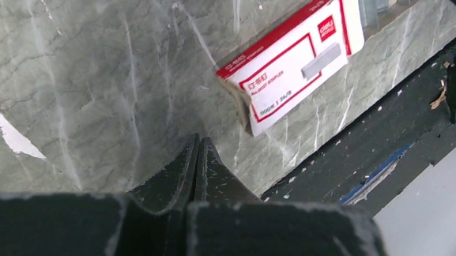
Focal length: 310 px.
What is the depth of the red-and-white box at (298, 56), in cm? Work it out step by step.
Physical size ~ 7.8 cm
Opposite edges: (236, 103), (359, 12)
Size in pixels = sqrt((359 - 236)**2 + (103 - 12)**2) = 153 px
Depth = focal length * physical size / size in pixels = 310 * 7.8 / 153 = 15.8 cm
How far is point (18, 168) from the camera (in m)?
0.118
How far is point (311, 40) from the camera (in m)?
0.148
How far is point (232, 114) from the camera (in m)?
0.158
